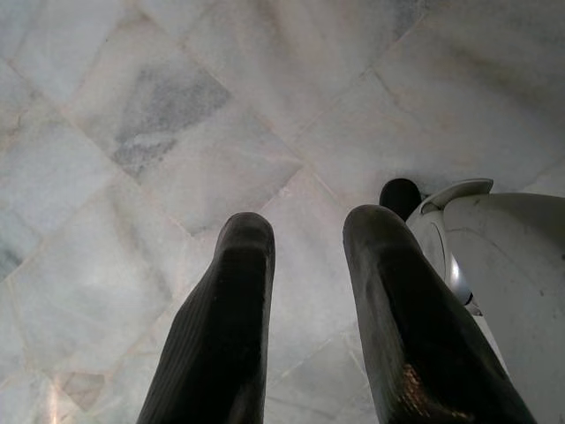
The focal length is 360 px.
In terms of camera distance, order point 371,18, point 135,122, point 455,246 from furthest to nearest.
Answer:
point 135,122, point 371,18, point 455,246

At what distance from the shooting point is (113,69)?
0.674 metres

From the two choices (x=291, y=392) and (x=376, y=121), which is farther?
(x=291, y=392)

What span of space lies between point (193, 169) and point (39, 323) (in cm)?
47.9

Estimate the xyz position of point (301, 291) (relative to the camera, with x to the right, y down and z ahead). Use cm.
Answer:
(2.9, 14.7, 66.2)

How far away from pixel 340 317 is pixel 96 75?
0.646 metres

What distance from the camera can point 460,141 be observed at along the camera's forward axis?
1.965 ft

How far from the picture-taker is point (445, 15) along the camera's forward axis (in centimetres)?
58.9

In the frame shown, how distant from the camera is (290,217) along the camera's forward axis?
2.136ft

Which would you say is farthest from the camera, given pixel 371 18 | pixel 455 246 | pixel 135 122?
pixel 135 122

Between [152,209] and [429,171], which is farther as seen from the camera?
[152,209]

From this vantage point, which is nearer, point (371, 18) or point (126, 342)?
point (371, 18)

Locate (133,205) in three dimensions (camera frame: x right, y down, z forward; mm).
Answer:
(-294, -11, 694)

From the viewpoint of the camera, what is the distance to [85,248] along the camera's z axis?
71.9 centimetres

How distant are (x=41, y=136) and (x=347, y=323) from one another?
69.8 centimetres

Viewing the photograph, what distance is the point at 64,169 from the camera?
70.9cm

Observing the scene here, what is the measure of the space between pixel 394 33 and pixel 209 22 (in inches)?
12.82

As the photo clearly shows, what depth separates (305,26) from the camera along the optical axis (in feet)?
2.043

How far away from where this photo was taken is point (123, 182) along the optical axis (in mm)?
693

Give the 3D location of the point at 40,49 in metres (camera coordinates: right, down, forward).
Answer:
(-0.477, -0.313, 0.694)

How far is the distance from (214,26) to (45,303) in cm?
65.4

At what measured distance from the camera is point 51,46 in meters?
0.691

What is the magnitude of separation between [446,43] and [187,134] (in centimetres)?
47.3
